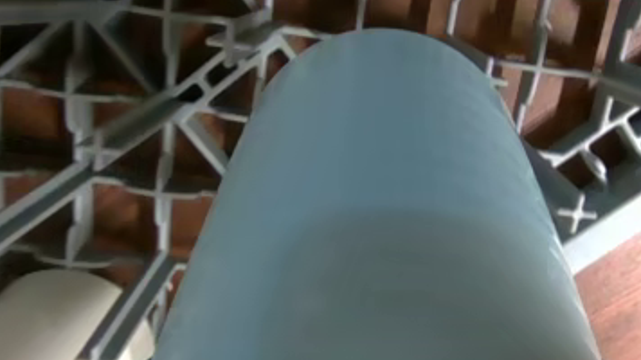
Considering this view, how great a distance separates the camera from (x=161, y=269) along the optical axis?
0.26 metres

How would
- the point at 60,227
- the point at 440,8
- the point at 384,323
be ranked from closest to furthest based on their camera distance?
the point at 384,323, the point at 440,8, the point at 60,227

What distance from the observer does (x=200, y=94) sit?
0.830 ft

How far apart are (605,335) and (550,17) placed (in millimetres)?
170

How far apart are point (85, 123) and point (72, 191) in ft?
0.14

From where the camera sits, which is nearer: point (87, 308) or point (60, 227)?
point (87, 308)

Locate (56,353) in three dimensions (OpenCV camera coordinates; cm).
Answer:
(-9.7, 6.4, 22.5)

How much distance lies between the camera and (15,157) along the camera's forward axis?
269 mm

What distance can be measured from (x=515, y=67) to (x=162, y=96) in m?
0.15

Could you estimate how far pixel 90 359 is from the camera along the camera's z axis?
20.3 cm

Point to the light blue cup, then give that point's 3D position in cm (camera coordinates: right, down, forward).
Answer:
(384, 261), at (0.8, 1.0, 6.9)

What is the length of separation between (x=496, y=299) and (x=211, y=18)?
0.659 feet

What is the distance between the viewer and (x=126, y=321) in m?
0.23

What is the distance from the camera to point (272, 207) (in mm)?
81

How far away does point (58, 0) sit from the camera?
21.7 cm

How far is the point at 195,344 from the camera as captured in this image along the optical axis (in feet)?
0.23

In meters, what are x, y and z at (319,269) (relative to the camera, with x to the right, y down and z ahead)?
(0.000, 0.010, 0.070)

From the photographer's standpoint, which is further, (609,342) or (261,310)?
(609,342)
